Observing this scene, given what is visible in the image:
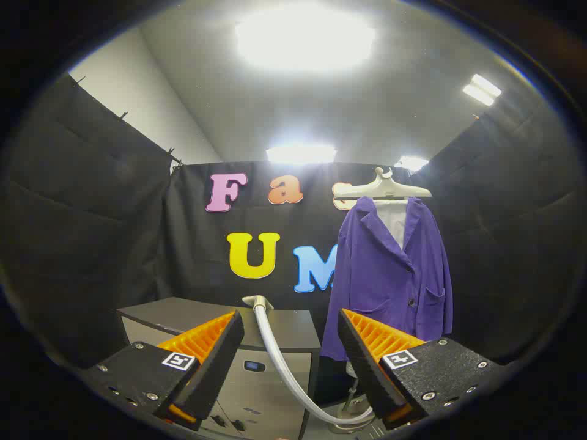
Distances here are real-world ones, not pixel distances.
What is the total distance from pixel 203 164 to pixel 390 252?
132.8 centimetres

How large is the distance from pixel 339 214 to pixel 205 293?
38.29 inches

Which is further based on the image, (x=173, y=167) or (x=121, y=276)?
(x=173, y=167)

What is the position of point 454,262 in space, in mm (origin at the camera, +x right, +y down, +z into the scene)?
(898, 257, 827)

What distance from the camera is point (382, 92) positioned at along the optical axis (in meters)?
1.53

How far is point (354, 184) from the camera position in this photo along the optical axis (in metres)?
1.34

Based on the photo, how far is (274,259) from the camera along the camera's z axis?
1102 millimetres

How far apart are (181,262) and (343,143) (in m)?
2.63

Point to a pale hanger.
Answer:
(381, 188)

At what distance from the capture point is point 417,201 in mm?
622

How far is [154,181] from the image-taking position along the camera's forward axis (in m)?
1.01

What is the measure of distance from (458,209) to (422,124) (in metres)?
1.95

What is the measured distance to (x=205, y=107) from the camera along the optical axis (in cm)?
164.0

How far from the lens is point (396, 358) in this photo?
6.1 cm

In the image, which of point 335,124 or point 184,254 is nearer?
point 184,254

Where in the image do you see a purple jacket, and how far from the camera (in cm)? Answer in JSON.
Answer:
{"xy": [391, 275], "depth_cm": 52.8}

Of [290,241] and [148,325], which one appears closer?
[148,325]

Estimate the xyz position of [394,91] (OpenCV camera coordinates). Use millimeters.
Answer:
(1068, -1568, 1470)

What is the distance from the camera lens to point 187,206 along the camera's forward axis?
1.14 m
